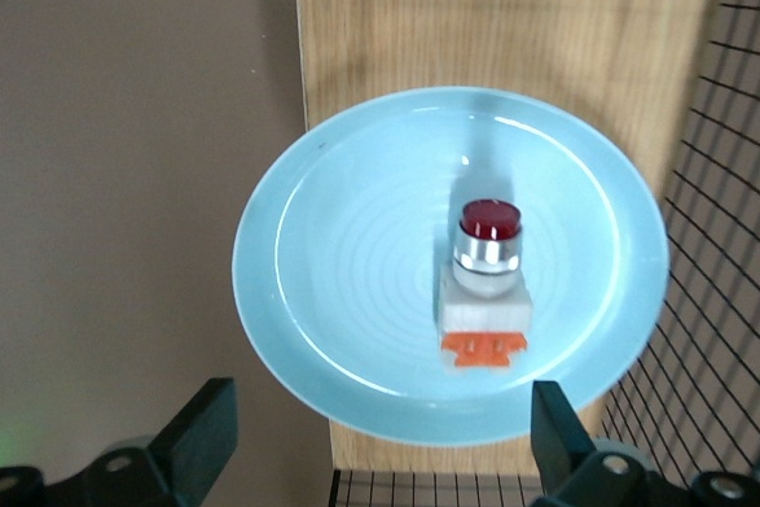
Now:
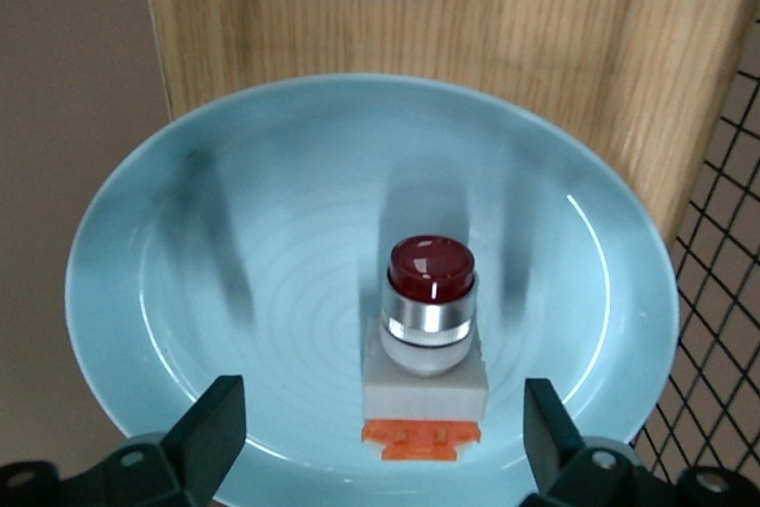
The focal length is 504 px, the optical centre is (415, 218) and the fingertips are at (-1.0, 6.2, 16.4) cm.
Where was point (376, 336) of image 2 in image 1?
[449, 272]
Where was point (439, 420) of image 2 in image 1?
[497, 332]
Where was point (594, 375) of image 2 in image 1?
[608, 308]
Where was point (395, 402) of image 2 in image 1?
[466, 318]
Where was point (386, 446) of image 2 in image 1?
[458, 355]
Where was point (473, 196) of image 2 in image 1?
[517, 170]
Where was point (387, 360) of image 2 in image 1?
[459, 287]
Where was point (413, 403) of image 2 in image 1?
[479, 319]
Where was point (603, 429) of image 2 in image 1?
[616, 350]
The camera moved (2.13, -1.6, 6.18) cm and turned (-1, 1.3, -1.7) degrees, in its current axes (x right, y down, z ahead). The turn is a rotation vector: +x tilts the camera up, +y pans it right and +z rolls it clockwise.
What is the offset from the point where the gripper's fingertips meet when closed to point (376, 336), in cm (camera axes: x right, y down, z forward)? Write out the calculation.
Match in image 1: (449, 272)
Lens distortion: small
Without the rotation = (449, 272) rotated by (1, -1.3, 1.7) degrees = (436, 264)
Shift in y = 264 - 336 = -72 px
Pixels from centre = 264 - 218 = 46 px
Depth = (focal length * move down - pixels from centre * move ahead) / shift = (504 * (-1.6) - 46 * 6.18) / (-72) = (-806.4 - 284.28) / (-72) = -1090.68 / (-72) = 15.1 cm
Right of the camera = (x - centre x) * depth / focal length = (376 - 415) * 15.1 / 504 = -1.2 cm
Down from the camera = (y - centre y) * depth / focal length = (336 - 218) * 15.1 / 504 = 3.5 cm
Offset = (right, down, depth) - fingertips = (-1.2, 3.5, 15.1) - (-1.0, 6.2, 16.4) = (-0.2, -2.7, -1.3) cm
Would closing now pinch that exact spot? no
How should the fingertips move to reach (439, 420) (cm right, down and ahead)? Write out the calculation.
Match in image 1: (497, 332)
Lens distortion: small
Without the rotation = (497, 332) rotated by (1, -1.3, 1.7) degrees = (482, 325)
Shift in y = 325 - 420 = -95 px
Pixels from centre = 325 - 218 = 107 px
Depth = (focal length * move down - pixels from centre * move ahead) / shift = (504 * (-1.6) - 107 * 6.18) / (-95) = (-806.4 - 661.26) / (-95) = -1467.66 / (-95) = 15.4 cm
Right of the camera = (x - centre x) * depth / focal length = (439 - 415) * 15.4 / 504 = 0.7 cm
Down from the camera = (y - centre y) * depth / focal length = (420 - 218) * 15.4 / 504 = 6.2 cm
Offset = (right, down, depth) - fingertips = (0.7, 6.2, 15.4) - (-1.0, 6.2, 16.4) = (1.7, 0.0, -1.0) cm
Would closing now pinch that exact spot? yes
